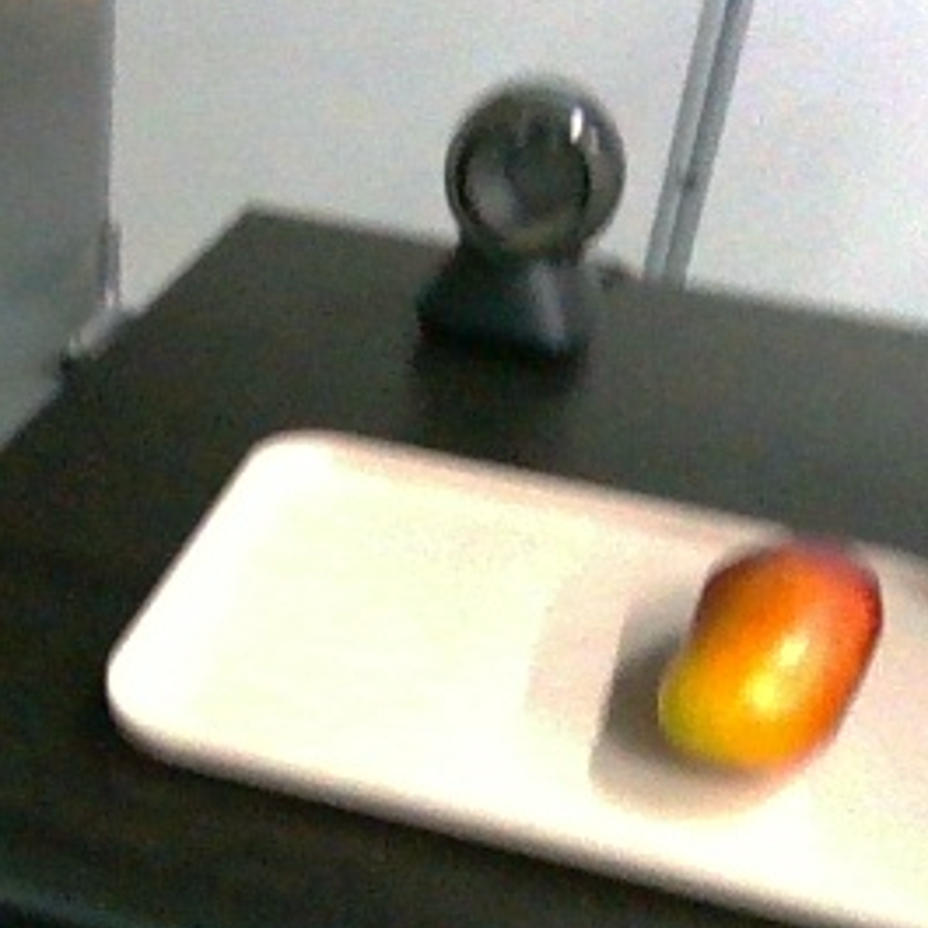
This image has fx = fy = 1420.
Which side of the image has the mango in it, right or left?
Right

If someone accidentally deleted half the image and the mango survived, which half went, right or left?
Left

